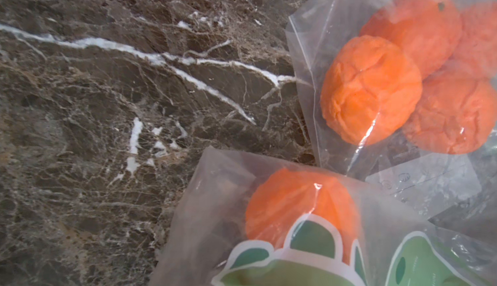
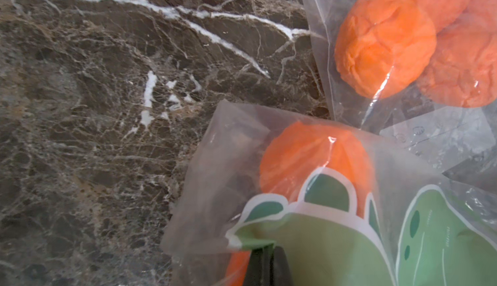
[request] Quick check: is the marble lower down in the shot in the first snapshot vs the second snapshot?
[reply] yes
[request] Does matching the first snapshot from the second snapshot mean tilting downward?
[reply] no
